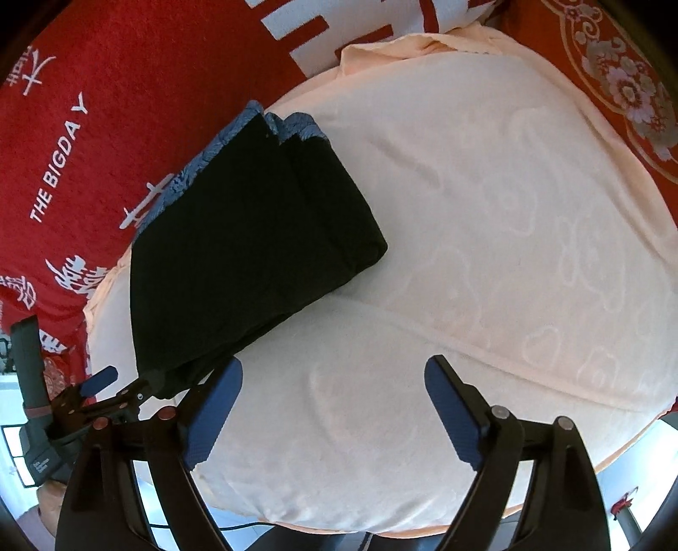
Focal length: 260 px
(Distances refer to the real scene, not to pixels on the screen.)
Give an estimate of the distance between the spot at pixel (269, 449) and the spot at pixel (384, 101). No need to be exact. around 34 cm
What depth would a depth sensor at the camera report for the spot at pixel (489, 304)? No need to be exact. around 14 cm
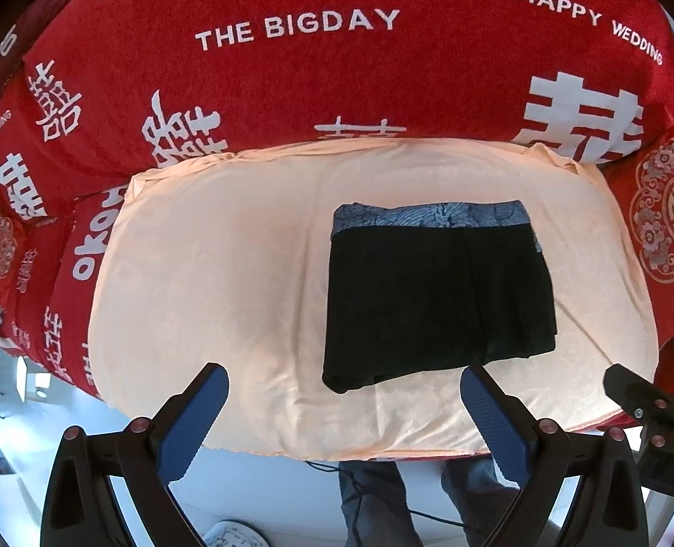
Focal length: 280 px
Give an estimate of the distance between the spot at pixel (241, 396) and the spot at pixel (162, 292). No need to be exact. around 24 cm
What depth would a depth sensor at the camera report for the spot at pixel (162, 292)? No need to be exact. around 43 cm
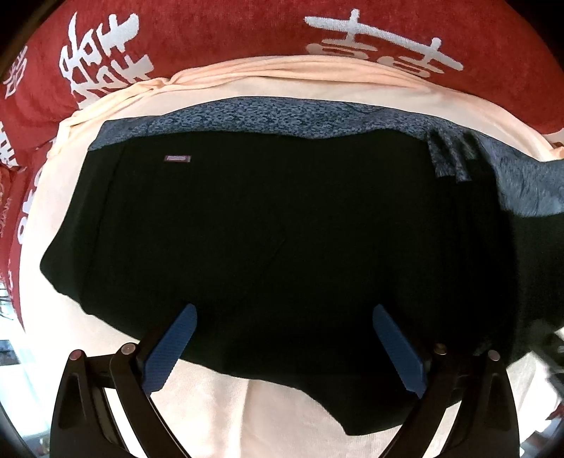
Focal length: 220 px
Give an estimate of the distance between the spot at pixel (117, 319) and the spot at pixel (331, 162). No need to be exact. around 19 cm
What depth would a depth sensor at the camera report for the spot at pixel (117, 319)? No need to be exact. around 12 cm
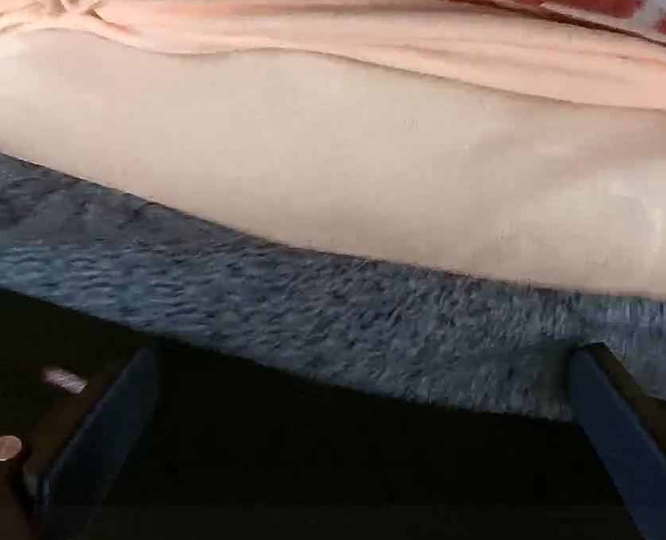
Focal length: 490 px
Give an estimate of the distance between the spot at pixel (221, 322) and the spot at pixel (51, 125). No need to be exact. around 10 cm
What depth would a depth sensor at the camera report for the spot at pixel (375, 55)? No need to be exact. around 12 cm
